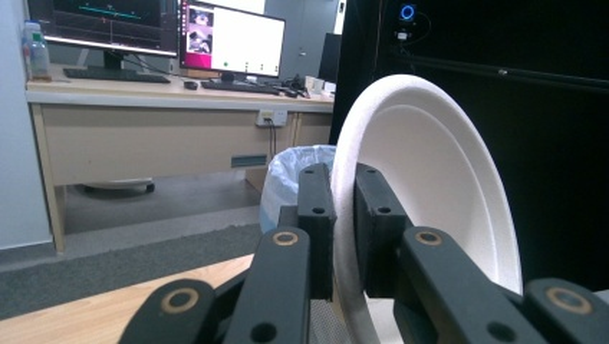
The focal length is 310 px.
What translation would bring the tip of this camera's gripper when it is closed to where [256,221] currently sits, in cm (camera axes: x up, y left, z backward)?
(-29.7, 31.0, -181.2)

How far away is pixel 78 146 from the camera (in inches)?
51.28

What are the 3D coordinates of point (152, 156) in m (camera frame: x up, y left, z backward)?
(0.073, 0.727, -1.486)

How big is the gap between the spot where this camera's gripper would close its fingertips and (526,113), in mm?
1299

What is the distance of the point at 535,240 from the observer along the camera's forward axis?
1132mm

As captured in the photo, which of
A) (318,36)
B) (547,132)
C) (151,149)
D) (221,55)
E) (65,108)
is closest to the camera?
(547,132)

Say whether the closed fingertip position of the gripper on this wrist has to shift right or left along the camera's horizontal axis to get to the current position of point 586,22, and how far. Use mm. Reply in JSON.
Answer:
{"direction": "right", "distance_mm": 860}

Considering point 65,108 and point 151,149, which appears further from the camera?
point 151,149

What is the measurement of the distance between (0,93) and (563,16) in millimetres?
1922

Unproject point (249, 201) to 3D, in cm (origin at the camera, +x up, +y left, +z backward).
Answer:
(-20.2, 38.6, -215.9)

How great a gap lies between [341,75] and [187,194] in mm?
1287

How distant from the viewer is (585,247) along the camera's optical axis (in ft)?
3.33

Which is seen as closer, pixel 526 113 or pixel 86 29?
pixel 526 113

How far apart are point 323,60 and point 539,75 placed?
1655 millimetres

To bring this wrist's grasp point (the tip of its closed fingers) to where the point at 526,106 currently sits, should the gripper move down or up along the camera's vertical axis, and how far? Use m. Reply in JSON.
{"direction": "up", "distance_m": 0.244}

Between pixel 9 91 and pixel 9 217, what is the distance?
0.52m

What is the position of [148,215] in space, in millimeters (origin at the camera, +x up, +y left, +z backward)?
(-252, 903, -1793)

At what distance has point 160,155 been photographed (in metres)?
1.50

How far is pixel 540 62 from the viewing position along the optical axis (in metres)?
1.06

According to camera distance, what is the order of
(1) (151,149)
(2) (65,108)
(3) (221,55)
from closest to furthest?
(2) (65,108) < (1) (151,149) < (3) (221,55)

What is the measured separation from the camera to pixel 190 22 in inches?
65.87

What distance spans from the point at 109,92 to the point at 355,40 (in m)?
1.12

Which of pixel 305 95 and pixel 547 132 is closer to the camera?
pixel 547 132

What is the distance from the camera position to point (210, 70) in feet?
6.01

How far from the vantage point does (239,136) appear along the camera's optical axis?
168.5 cm

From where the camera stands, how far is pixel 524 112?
1125 mm

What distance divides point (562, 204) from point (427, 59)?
0.79 metres
